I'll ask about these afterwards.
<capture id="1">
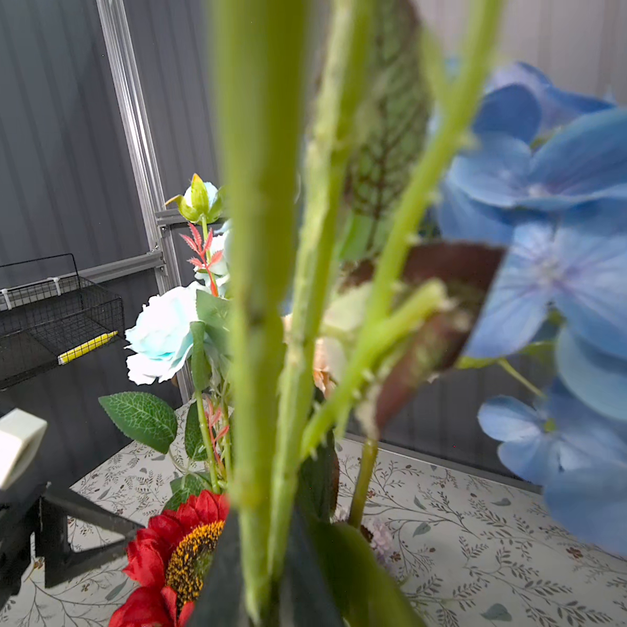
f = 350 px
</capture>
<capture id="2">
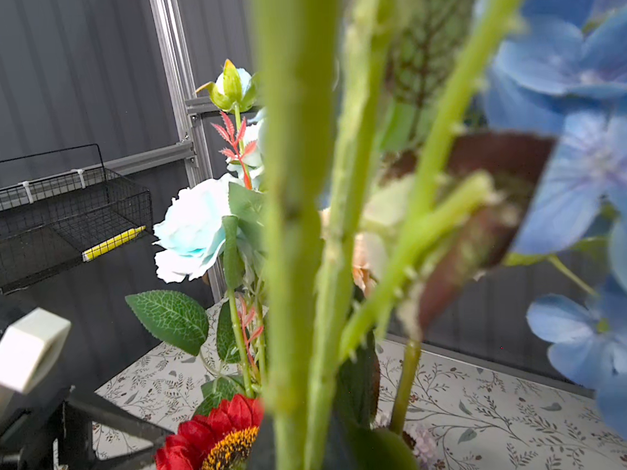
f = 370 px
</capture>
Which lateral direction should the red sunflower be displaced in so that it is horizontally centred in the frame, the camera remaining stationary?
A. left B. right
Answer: B.
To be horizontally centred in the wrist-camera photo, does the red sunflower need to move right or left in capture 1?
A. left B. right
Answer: B.
